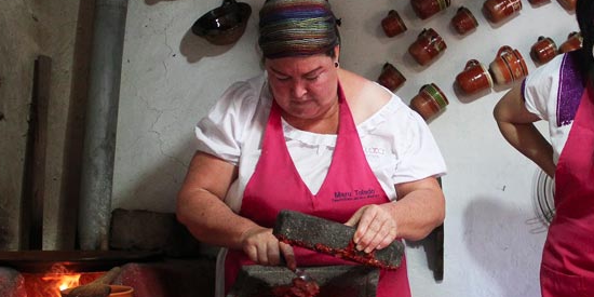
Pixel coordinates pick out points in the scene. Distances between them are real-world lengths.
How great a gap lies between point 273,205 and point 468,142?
1.70 m

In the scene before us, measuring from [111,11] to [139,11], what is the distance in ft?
0.81

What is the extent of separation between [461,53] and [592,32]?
4.73 feet

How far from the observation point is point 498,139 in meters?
4.01

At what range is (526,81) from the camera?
9.23ft

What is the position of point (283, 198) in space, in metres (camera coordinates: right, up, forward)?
(-0.04, -0.16, 2.61)

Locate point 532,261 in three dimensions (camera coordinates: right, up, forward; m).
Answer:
(1.18, -0.57, 3.96)

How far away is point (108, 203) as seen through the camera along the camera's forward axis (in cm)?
391

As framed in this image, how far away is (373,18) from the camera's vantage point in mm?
4064

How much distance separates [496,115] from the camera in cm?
309

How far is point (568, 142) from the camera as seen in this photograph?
256cm

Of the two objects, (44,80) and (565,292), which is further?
(44,80)

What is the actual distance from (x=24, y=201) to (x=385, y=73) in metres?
1.80

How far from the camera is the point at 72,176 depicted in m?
4.17

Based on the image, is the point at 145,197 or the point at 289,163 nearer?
the point at 289,163

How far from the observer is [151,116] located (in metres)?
4.15

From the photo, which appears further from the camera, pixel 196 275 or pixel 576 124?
pixel 196 275

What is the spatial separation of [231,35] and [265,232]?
1.91m

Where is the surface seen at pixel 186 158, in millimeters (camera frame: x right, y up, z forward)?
(-549, -50, 4104)

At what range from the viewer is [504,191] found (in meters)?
4.00

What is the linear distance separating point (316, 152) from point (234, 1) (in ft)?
5.16
